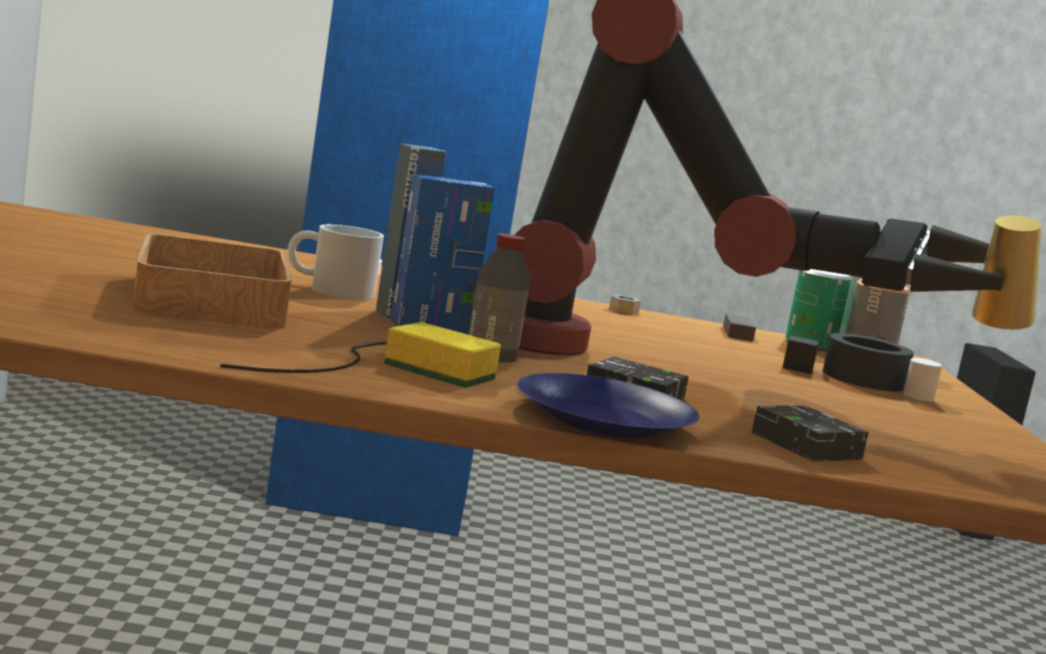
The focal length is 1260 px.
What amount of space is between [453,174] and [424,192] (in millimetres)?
1443

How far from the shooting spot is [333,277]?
5.205ft

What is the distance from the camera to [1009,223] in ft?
4.521

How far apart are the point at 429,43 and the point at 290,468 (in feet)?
3.429

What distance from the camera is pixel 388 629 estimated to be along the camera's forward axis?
2.485 m

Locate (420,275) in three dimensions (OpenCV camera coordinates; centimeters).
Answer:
(-11.9, -6.0, 146.6)

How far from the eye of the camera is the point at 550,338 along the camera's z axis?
146.1 cm

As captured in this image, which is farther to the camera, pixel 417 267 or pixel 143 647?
pixel 143 647

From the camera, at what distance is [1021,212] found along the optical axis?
4.777 meters

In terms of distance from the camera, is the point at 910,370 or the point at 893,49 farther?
the point at 893,49

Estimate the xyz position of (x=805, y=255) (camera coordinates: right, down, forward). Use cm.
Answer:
(32.7, -8.3, 146.5)

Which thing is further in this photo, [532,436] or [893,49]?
[893,49]

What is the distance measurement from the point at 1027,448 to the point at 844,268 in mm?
283

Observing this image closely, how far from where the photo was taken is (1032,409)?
15.627 feet

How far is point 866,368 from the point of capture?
1.588 meters

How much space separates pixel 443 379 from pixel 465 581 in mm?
1607

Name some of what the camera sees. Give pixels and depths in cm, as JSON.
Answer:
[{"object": "mug", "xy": [341, 261], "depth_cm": 158.1}]

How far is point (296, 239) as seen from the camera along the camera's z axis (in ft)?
5.285
